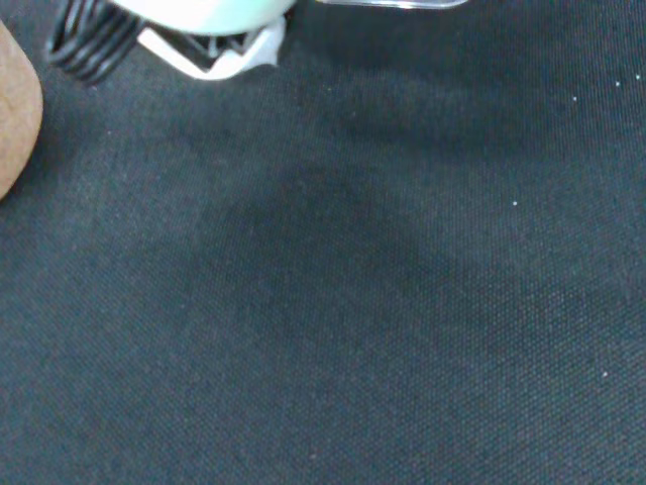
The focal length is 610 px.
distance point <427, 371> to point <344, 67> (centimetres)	8
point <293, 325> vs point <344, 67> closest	point <293, 325>
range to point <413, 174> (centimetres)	13
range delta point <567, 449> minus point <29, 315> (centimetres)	-2
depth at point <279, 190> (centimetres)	13
